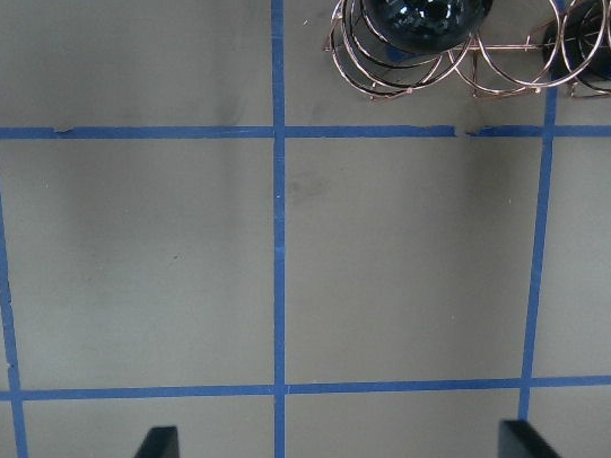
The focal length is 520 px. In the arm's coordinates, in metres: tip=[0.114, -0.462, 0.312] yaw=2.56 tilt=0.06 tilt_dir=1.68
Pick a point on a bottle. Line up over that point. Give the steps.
Bottle: pixel (425, 11)
Going straight down, the gripper lands at: (297, 259)
Offset right in the image ≈ 0.062 m
Offset up in the image ≈ 0.160 m
Image right, in the arm's axes = (cos(yaw), sin(yaw)) = (cos(2.56), sin(2.56)) = (-0.836, 0.549)
Image up, in the arm's axes = (-sin(yaw), cos(yaw)) = (-0.549, -0.836)
Move = offset right * image right + offset up * image up = 0.062 * (-0.836, 0.549) + 0.160 * (-0.549, -0.836) = (-0.140, -0.100) m
New position = tip + move = (0.114, -0.462) + (-0.140, -0.100) = (-0.026, -0.562) m
Length of the move = sqrt((-0.140)^2 + (-0.100)^2) = 0.172 m
Lined up before moving (within 0.02 m)? 0.172 >= 0.02, so no
